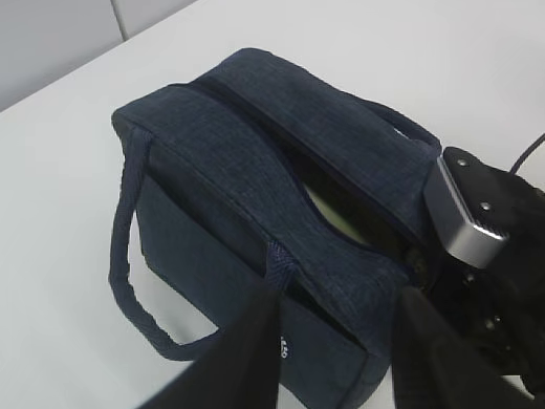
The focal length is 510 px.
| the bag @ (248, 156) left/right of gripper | Left. |
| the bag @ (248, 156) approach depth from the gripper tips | 18.2 cm. |
